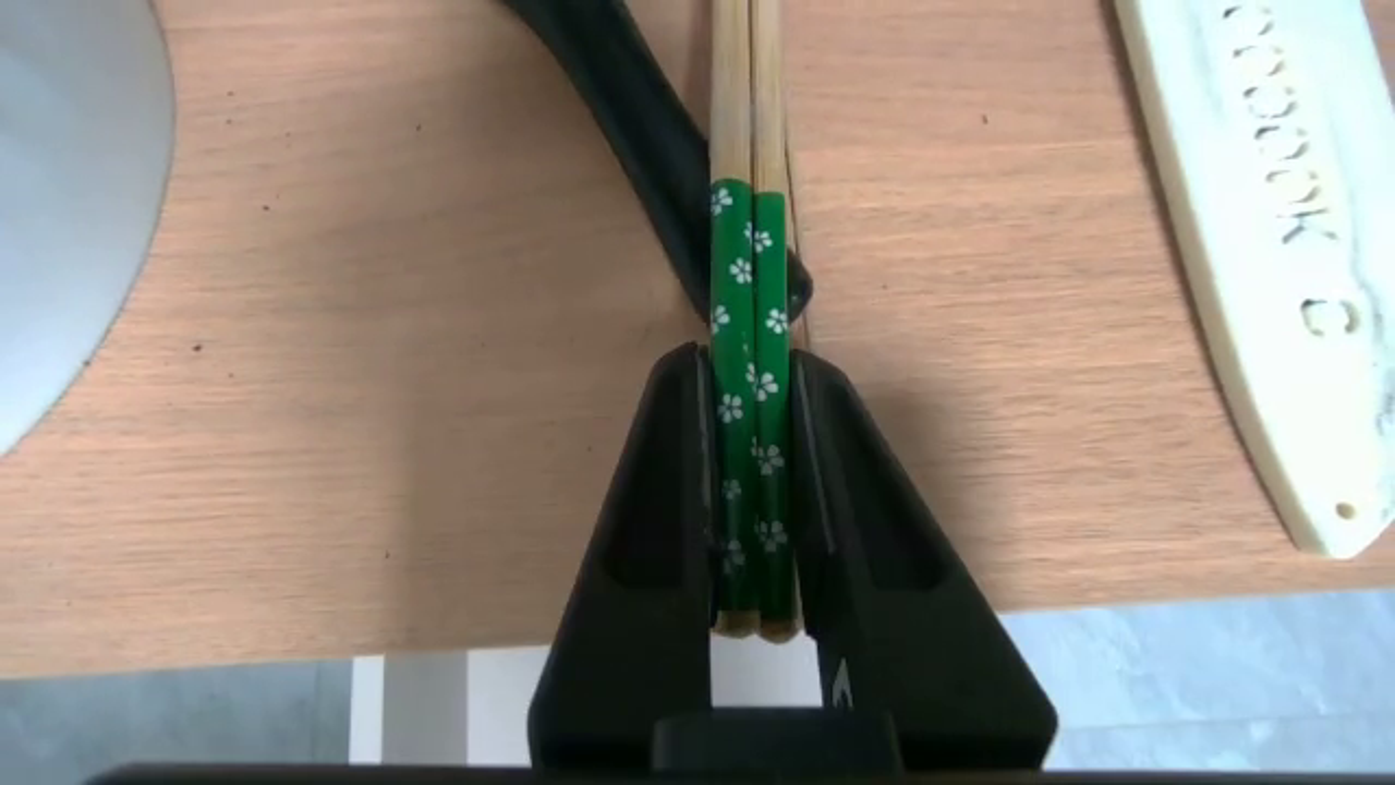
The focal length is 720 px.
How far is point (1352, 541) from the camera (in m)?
0.13
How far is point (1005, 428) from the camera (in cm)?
14.3
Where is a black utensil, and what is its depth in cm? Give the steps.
Pixel: (622, 131)
Opposite edges: (614, 151), (684, 107)
Size in pixels = sqrt((684 - 614)^2 + (151 - 107)^2) = 83 px
True size ≈ 1.8 cm
Depth = focal length * true size / size in pixels = 720 * 1.8 / 83 = 15.6 cm
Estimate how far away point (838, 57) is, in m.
0.17
